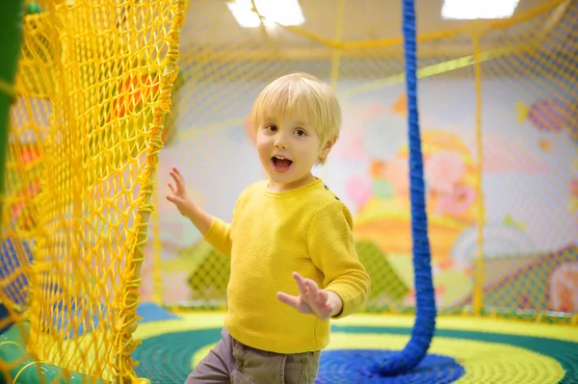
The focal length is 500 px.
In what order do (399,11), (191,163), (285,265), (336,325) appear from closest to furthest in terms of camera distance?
(285,265) < (336,325) < (399,11) < (191,163)

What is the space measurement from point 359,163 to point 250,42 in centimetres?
98

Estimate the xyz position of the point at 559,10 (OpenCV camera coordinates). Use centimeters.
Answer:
(121, -82, 223)

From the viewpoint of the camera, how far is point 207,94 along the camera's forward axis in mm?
2713

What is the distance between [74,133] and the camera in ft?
1.72

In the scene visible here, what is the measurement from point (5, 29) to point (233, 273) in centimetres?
50

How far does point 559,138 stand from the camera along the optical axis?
2.84m

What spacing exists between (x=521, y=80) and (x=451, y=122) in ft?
1.44

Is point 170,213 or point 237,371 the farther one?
point 170,213

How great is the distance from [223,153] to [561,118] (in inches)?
76.9

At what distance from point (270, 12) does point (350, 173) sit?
3.45 ft

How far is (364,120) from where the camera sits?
3.04 m

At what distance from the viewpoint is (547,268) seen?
278 centimetres

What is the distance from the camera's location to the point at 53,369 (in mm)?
743

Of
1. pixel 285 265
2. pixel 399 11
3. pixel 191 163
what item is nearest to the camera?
pixel 285 265

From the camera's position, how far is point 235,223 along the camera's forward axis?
2.78ft

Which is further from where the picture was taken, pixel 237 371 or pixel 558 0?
pixel 558 0

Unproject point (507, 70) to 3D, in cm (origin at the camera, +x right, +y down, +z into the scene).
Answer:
(125, -69, 284)

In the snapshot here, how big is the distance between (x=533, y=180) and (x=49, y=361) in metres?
2.71

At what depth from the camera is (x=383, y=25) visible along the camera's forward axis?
262 centimetres

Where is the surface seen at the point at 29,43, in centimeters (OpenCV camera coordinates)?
(-38, -22, 74)

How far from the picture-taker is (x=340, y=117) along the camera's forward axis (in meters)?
0.82

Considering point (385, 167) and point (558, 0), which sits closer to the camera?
point (558, 0)
